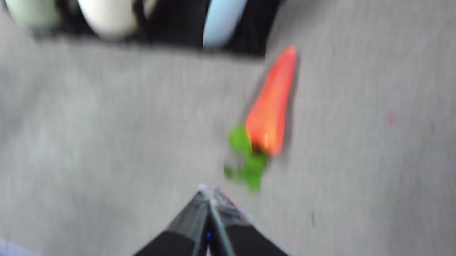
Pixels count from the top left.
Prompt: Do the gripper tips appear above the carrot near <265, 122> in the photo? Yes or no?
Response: No.

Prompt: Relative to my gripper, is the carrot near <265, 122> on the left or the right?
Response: From what I can see, right.

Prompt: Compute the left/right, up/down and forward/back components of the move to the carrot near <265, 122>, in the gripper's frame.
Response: The gripper should go 5.8 centimeters right, 5.3 centimeters down and 22.6 centimeters forward.

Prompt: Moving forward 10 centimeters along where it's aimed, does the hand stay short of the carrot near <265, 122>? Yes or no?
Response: yes

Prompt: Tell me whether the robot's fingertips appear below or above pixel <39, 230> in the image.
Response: In the image, the robot's fingertips are above pixel <39, 230>.

